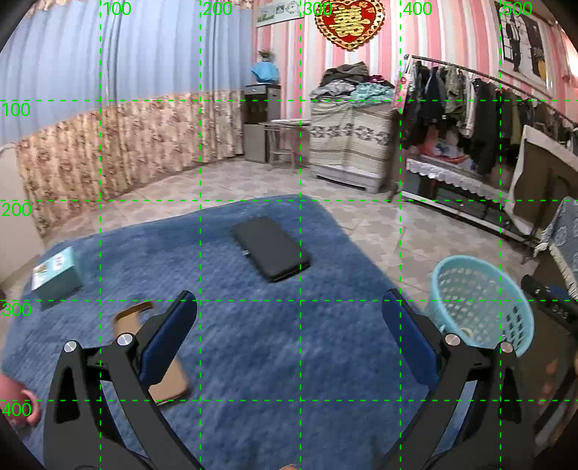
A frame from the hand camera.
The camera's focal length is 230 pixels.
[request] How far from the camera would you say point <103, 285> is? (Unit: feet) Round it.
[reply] ~1 foot
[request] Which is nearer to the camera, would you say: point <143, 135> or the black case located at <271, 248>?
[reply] the black case located at <271, 248>
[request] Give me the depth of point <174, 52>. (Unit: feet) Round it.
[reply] ~5 feet
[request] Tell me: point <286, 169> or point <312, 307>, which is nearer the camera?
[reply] point <312, 307>
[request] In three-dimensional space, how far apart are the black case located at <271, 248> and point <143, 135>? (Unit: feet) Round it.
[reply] ~8 feet
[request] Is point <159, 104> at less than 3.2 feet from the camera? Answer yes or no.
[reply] no
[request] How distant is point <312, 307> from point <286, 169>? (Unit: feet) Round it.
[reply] ~8 feet
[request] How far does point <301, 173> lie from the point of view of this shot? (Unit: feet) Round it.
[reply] ~8 feet
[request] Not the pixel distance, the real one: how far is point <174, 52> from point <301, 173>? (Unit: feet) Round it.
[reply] ~7 feet
